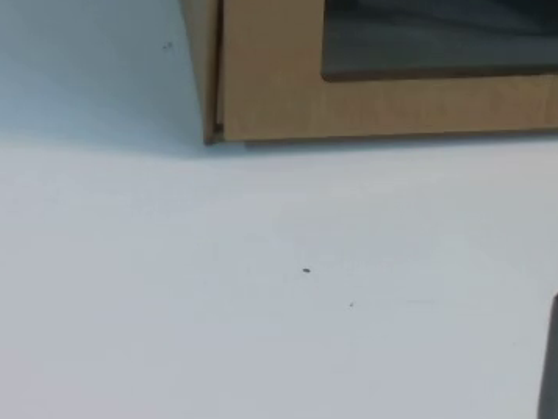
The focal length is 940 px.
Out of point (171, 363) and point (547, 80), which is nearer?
point (171, 363)

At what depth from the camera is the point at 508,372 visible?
1.122 feet

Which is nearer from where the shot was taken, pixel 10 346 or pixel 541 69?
pixel 10 346

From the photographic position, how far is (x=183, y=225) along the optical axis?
39.8 cm

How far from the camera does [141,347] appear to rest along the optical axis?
33.9cm

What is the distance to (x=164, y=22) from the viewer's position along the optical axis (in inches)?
22.11

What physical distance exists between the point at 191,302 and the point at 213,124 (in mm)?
113

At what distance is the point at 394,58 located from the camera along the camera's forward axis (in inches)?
17.18

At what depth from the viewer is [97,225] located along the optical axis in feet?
1.293

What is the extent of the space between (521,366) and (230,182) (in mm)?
153

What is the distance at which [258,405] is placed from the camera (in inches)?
12.62

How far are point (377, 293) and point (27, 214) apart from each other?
0.150m

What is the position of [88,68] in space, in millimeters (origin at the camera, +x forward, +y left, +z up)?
(508, 103, 77)

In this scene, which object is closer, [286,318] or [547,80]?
[286,318]

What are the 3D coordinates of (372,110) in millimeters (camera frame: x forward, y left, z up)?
(448, -45, 47)

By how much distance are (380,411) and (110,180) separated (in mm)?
169

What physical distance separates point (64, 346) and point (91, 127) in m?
0.151

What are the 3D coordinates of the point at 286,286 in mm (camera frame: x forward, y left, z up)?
(371, -3, -30)

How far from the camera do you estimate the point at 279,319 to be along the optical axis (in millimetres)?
355

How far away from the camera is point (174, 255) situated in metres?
0.382

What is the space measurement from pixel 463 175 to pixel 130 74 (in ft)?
0.611
